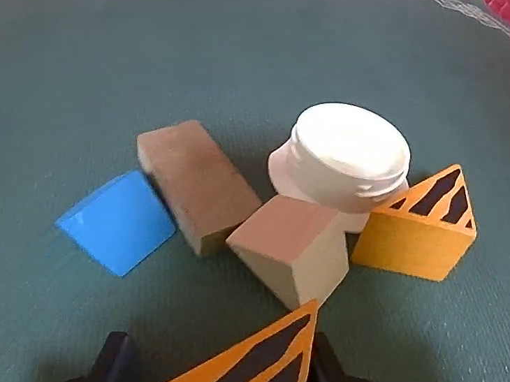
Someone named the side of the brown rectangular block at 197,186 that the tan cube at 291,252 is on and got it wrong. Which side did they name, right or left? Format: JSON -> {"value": "left"}
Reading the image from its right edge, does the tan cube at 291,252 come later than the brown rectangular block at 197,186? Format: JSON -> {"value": "no"}
